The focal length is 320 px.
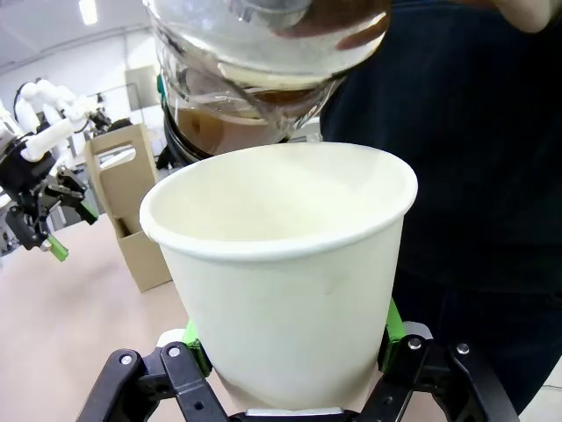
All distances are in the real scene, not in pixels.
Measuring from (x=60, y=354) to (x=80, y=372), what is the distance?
56 mm

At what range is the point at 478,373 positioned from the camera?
7.4cm

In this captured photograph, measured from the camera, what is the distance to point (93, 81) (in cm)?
491.1

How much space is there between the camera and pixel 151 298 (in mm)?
421

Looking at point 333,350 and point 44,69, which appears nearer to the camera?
point 333,350

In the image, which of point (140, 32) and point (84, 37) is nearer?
point (84, 37)

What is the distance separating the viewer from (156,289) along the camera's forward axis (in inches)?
17.35

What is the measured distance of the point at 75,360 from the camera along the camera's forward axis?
313mm

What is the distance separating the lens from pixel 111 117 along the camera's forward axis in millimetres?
5279

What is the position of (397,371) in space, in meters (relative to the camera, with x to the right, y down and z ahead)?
(0.035, 0.046, 0.085)

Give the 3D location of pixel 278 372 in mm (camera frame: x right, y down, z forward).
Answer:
(-1, 45, 86)

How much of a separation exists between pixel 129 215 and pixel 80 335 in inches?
8.54

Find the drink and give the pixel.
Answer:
[215,132]

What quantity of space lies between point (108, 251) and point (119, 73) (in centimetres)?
603.3

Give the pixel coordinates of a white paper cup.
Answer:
(290, 291)

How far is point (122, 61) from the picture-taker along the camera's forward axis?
5079 mm

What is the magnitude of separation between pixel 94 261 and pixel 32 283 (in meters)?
0.15

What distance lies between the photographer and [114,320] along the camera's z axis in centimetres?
38.2

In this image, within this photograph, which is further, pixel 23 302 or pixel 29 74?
pixel 29 74
